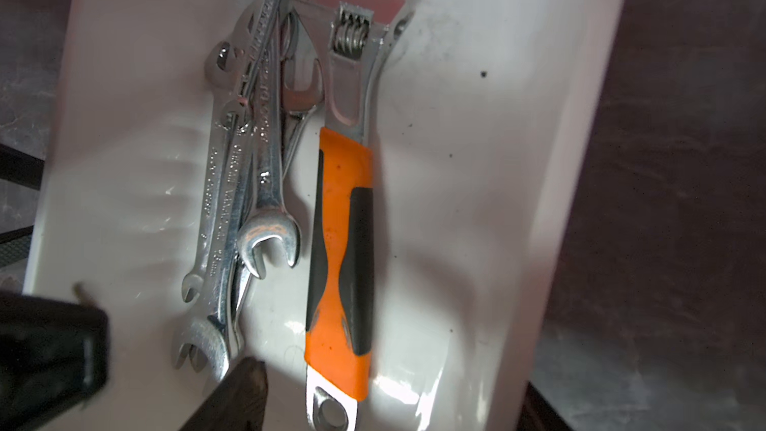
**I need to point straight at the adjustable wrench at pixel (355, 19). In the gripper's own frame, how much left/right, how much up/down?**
left by 7 mm, up by 81 mm

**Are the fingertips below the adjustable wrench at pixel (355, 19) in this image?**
yes

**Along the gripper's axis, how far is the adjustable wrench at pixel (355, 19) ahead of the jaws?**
89 mm

